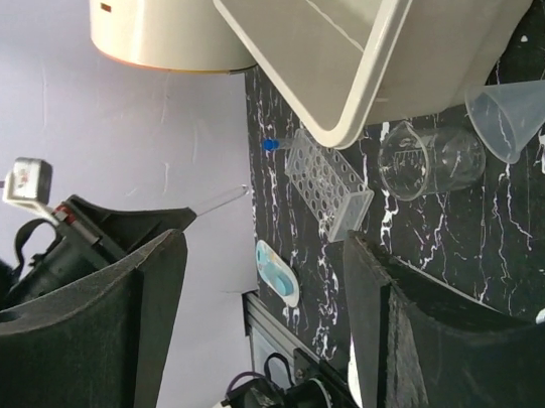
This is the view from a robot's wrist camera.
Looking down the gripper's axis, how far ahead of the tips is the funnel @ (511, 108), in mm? Looks like 143 mm.
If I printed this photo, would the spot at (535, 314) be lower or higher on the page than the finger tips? In the photo, the spot at (535, 314) appears lower than the finger tips.
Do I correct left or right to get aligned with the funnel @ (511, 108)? Looks like right.
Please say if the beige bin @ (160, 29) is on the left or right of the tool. Easy: left.
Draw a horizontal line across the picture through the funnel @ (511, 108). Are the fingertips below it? Yes.
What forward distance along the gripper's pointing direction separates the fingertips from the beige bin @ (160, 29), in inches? About 16 in, forward only.
